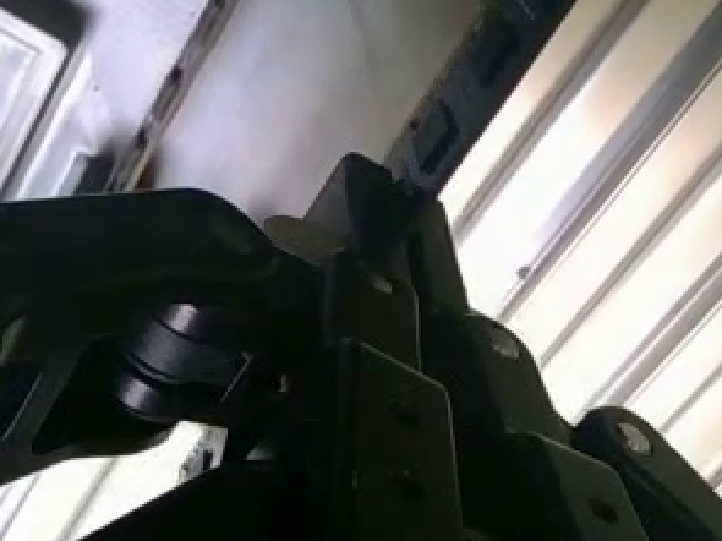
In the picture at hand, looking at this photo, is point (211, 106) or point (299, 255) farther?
point (211, 106)

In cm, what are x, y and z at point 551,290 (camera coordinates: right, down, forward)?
(4.5, 0.5, 23.2)

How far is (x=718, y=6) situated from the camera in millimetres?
198

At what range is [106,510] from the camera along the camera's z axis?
0.873ft

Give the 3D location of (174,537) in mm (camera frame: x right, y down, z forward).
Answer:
(-15, 21, 78)

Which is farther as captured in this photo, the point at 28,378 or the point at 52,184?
the point at 52,184

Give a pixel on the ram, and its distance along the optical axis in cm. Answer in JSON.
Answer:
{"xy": [527, 11], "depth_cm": 13.7}

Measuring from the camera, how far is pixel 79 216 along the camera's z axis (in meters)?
0.10

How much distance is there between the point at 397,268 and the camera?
0.13 m

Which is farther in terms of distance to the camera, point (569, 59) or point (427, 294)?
point (569, 59)

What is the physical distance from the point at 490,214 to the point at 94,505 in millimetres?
136

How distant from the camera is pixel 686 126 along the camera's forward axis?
212 mm

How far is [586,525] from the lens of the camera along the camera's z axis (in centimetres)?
8.6

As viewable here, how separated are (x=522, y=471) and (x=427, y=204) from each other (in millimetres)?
59

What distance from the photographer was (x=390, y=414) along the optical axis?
90mm

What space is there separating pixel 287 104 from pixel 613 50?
69 mm

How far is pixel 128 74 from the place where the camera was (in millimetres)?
196

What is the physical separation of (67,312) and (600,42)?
0.14 metres
